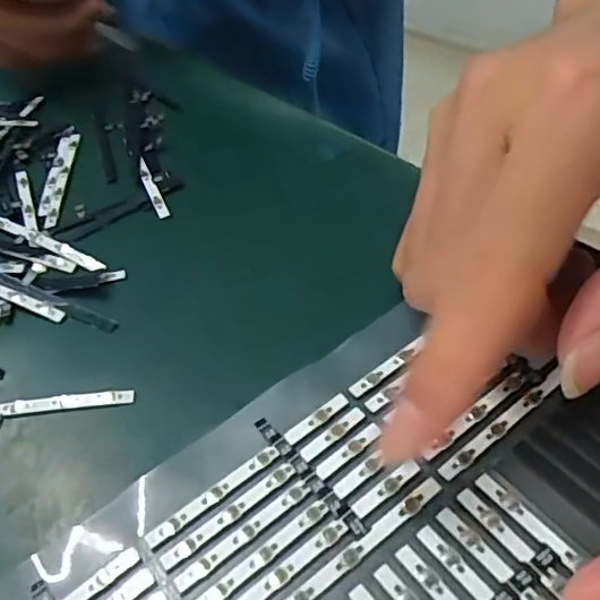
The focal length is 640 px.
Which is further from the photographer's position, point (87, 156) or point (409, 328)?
point (87, 156)

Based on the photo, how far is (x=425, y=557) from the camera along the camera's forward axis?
0.464 feet

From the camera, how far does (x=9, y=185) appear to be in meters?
0.253

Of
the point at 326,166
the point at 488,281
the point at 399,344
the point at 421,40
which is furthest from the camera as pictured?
the point at 421,40

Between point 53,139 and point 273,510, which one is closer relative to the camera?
point 273,510

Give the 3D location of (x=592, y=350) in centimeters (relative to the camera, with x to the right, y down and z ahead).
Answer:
(6.6, 1.1, 14.4)

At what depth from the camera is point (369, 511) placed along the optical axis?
0.148 metres

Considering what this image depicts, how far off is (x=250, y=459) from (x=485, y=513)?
0.189 feet

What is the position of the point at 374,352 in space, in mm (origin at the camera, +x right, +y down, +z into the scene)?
(21, 15, 182)

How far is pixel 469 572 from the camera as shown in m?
0.138

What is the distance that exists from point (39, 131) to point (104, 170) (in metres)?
0.042

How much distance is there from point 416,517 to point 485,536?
0.015 metres

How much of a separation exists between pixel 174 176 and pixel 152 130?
0.039 m

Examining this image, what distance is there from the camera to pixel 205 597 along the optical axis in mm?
139

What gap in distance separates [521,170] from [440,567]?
0.088 m

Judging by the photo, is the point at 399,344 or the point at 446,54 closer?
the point at 399,344

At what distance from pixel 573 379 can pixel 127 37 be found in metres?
0.287

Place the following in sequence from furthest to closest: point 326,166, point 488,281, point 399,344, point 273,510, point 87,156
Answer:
1. point 87,156
2. point 326,166
3. point 399,344
4. point 273,510
5. point 488,281

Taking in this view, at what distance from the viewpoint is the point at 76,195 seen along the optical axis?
250mm

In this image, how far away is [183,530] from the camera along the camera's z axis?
15.0 cm

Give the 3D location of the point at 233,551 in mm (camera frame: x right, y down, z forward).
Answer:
(-15, 57, 145)

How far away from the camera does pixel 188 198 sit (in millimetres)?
242

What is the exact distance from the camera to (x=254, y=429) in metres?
0.167
